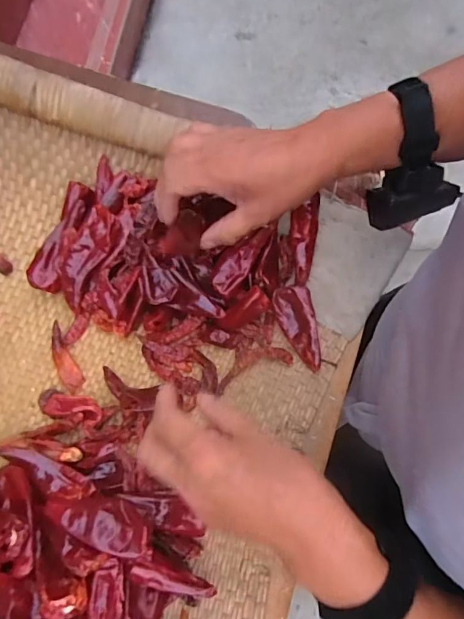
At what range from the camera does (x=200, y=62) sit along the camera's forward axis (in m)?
1.619

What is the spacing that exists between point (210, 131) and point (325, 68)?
1537 mm

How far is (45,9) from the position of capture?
1.439 meters

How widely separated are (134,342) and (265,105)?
136.0 centimetres

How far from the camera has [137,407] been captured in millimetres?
401

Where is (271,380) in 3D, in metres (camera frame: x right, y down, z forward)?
(0.037, 0.068, 0.414)

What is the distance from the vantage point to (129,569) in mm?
321

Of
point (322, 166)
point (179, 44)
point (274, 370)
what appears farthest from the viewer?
point (179, 44)

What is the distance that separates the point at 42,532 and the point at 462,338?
33.2cm

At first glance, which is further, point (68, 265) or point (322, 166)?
point (68, 265)

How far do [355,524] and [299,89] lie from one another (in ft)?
5.380

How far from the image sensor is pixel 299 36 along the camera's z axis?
1.731 meters

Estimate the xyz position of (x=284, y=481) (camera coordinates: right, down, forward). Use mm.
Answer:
(30, 99, 244)

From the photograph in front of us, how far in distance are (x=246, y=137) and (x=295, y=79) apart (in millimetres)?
1444

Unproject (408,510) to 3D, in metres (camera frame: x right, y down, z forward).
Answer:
(0.099, 0.113, 0.236)

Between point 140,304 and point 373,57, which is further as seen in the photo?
point 373,57

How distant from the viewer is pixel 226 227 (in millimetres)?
373

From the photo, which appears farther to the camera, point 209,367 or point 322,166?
point 209,367

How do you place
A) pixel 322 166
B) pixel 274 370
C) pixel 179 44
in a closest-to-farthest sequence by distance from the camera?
pixel 322 166
pixel 274 370
pixel 179 44

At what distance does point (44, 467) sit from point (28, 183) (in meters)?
0.304

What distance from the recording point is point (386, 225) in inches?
14.88

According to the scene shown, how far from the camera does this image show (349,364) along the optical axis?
1.343 feet

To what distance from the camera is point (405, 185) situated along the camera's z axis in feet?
1.169
